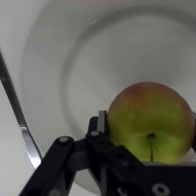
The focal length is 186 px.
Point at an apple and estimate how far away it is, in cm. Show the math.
Pixel: (152, 108)
Opposite edges: (114, 98), (190, 147)
Apparent span = √((190 - 114)² + (147 - 98)²) = 90 px
Physical span ≈ 6.8 cm
Depth = focal length × physical span / apparent span = 186 × 6.8 / 90 = 14.1 cm
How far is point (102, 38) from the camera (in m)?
0.187
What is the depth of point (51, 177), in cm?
8.5
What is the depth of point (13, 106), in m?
0.232
